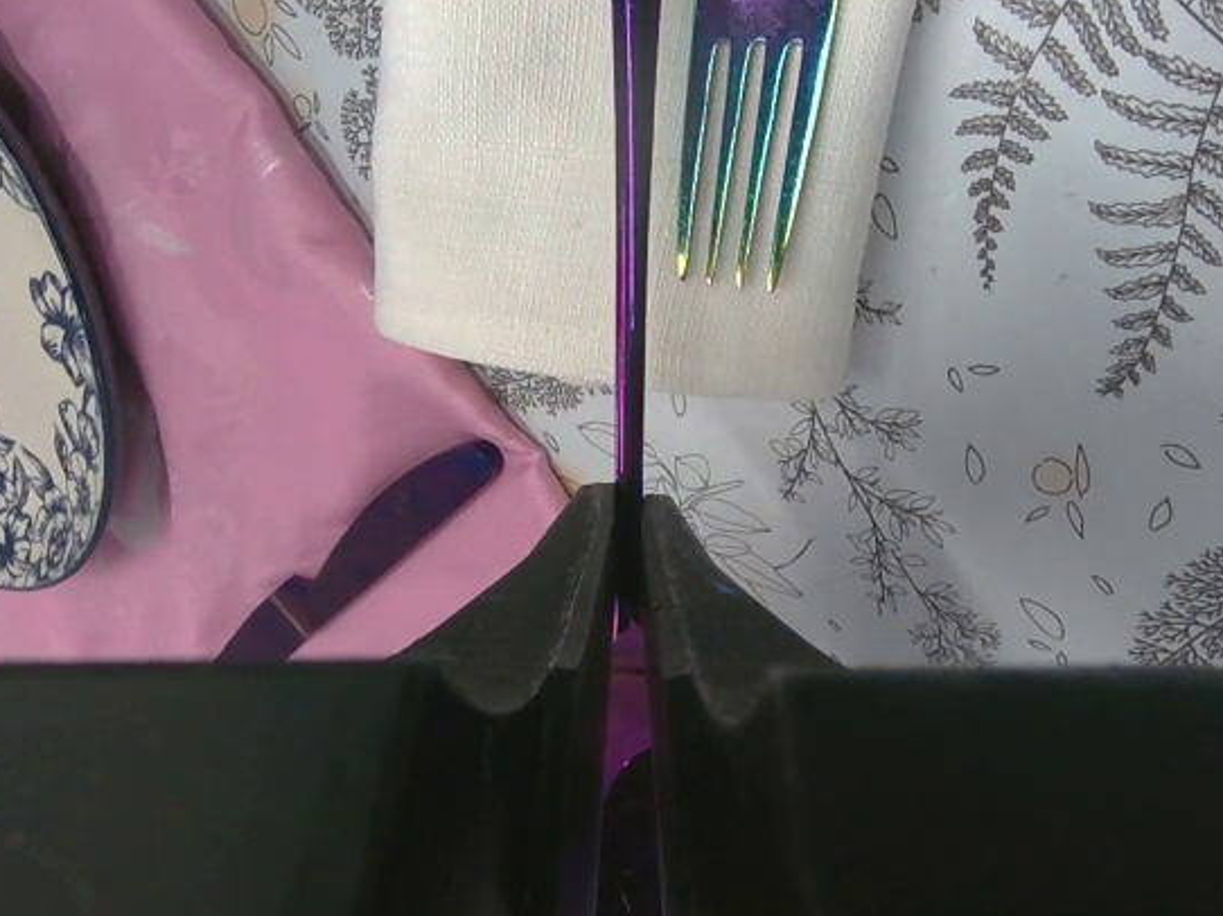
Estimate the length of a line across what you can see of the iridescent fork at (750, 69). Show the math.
True size ≈ 2.1 cm
Endpoints: (691, 65), (824, 75)
Size in the image = √((824 − 691)² + (75 − 65)²) = 133 px
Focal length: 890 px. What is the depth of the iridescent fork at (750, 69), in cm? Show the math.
Distance from the camera = focal length × true size ÷ size in the image = 890 × 2.1 ÷ 133 = 14.1 cm
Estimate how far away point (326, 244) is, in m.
0.209
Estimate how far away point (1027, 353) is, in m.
0.160
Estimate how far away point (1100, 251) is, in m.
0.149
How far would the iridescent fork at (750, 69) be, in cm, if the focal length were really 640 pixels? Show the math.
Distance from the camera = focal length × true size ÷ size in the image = 640 × 2.1 ÷ 133 = 10.1 cm
